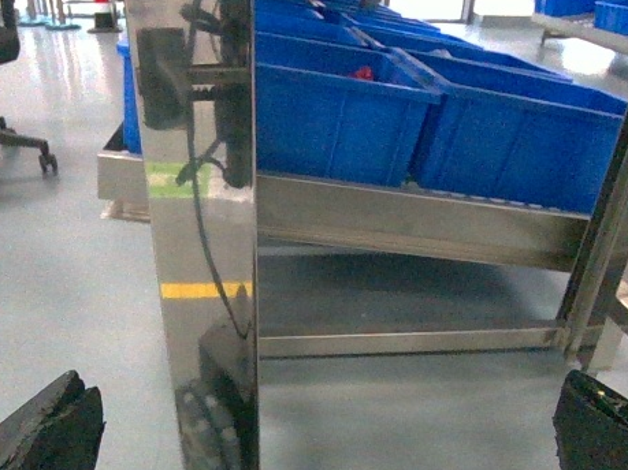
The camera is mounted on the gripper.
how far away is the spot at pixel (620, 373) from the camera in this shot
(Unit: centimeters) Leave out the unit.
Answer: 100.7
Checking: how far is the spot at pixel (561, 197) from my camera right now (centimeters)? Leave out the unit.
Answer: 97.7
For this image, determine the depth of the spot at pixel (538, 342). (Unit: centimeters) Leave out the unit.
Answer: 100.8
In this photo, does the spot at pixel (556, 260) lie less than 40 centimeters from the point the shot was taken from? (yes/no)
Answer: no
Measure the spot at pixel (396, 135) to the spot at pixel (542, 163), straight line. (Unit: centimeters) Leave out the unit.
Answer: 25.9
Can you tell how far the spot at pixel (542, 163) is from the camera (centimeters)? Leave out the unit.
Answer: 94.1
